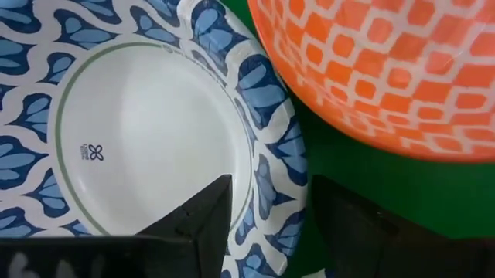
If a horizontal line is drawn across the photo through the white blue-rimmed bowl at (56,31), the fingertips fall below it.
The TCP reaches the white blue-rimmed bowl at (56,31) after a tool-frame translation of 4.2 in to the left, 2.5 in up and 1.5 in forward.
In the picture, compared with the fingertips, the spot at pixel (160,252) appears lower.
